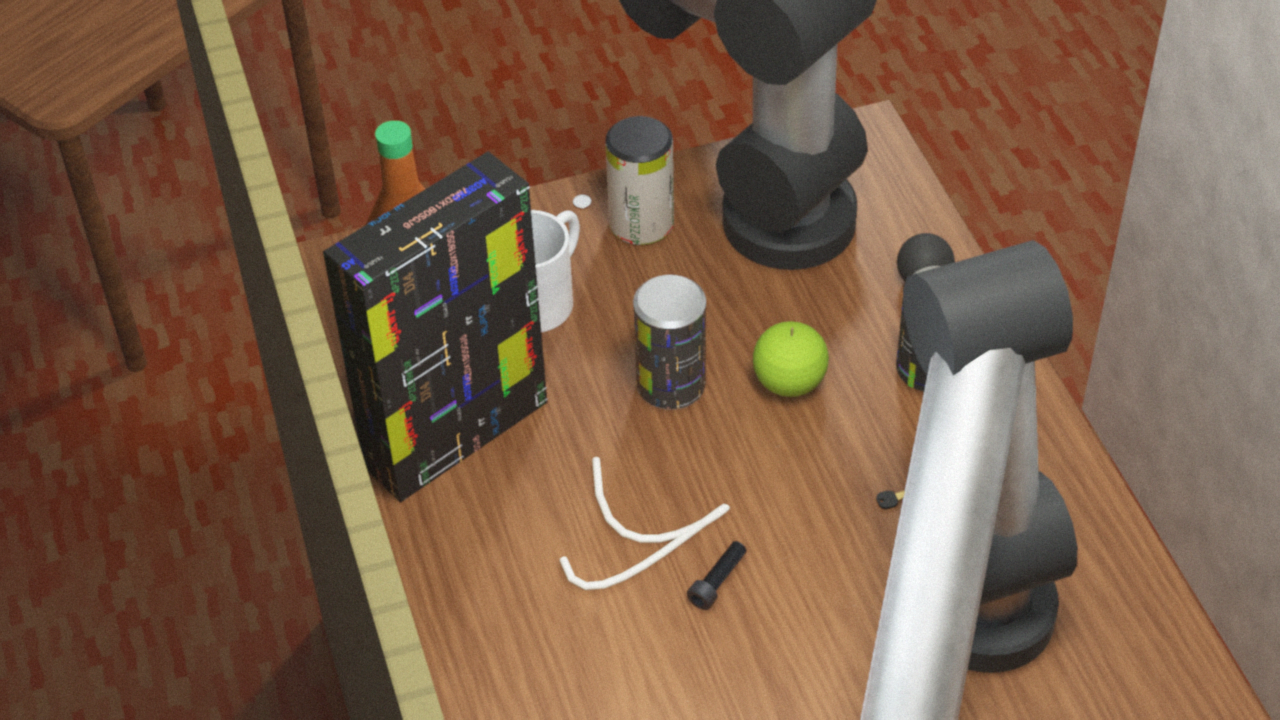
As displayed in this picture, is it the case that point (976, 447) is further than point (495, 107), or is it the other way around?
point (495, 107)

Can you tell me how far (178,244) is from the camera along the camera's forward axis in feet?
10.122

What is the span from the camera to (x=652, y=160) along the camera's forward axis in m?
2.052

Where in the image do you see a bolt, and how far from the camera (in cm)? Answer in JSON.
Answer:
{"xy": [715, 577], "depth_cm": 184.5}

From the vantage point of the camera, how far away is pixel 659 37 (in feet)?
7.370

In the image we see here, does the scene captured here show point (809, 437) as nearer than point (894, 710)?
No

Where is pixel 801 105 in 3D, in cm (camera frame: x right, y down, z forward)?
(15.1, -23.8, 198.5)

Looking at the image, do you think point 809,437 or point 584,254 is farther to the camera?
point 584,254

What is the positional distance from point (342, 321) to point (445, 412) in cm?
15.2

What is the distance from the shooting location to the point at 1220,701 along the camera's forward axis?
1.774m

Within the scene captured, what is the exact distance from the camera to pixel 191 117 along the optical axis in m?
3.267

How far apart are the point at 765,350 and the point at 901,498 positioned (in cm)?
18.7

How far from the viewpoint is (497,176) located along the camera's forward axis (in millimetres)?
1795

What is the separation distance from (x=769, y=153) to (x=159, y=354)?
123.2 centimetres

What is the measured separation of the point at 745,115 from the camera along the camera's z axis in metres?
3.242

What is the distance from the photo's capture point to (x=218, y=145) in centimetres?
175.9

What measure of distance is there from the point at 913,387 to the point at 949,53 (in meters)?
1.438

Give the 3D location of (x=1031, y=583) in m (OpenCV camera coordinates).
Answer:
(0.320, 0.183, 1.732)
